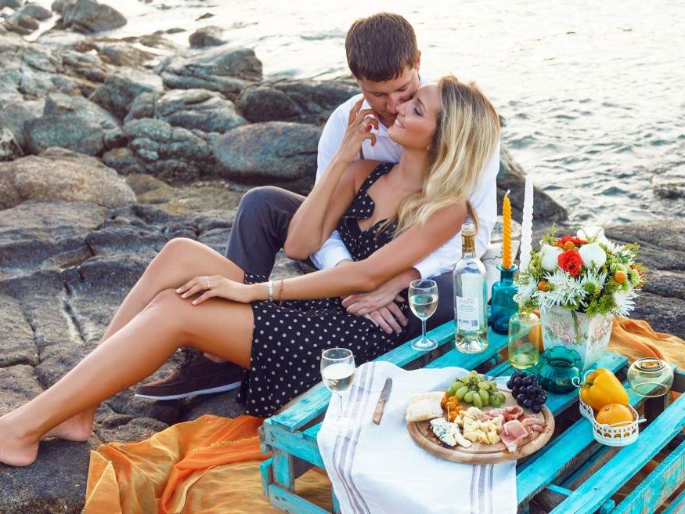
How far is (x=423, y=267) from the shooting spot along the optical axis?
13.6ft

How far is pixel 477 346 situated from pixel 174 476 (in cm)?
144

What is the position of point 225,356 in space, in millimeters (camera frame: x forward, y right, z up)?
(3855, -531, -457)

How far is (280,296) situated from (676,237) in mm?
3426

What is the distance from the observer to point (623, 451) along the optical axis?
284 centimetres

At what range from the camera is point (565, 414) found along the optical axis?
3175mm

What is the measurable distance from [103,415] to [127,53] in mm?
14262

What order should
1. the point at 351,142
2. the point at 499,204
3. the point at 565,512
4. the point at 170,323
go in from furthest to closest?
the point at 499,204 → the point at 351,142 → the point at 170,323 → the point at 565,512

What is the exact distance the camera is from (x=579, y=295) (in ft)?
9.97

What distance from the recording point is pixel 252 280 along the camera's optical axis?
14.1ft

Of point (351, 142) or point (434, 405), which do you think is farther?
point (351, 142)

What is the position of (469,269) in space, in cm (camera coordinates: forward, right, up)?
(350, 54, -5)

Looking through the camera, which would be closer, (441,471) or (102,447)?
(441,471)

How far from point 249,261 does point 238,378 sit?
2.14ft

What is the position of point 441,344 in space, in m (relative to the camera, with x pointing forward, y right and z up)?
(3.68, 0.44, -0.39)

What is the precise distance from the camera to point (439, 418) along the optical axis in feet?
9.50

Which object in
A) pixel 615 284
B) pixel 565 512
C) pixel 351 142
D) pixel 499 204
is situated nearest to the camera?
pixel 565 512

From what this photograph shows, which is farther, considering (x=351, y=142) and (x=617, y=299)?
(x=351, y=142)

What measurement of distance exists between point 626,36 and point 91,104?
38.3 feet

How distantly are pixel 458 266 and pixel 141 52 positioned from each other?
51.3ft

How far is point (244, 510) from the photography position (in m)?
3.48

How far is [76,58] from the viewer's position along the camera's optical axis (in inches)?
606

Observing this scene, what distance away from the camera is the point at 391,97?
14.3 feet
